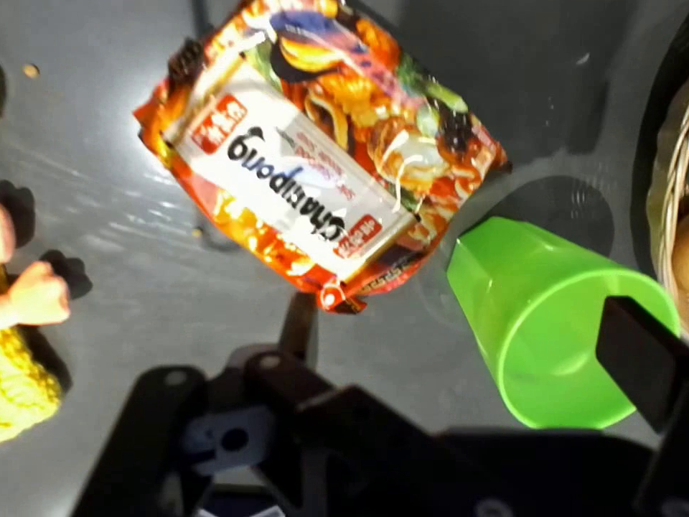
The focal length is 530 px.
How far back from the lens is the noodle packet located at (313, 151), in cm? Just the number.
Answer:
25.9
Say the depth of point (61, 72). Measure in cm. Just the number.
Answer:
26.9
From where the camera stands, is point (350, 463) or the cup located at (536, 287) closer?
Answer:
point (350, 463)
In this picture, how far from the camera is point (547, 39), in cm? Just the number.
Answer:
29.0
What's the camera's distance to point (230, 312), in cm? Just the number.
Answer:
32.8
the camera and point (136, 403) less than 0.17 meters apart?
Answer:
yes
